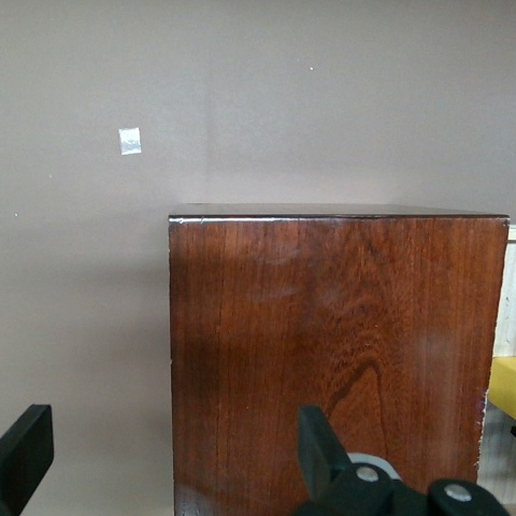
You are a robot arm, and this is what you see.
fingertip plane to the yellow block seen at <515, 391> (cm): 22.9
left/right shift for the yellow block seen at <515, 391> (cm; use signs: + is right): 31.3
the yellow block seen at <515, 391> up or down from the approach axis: down
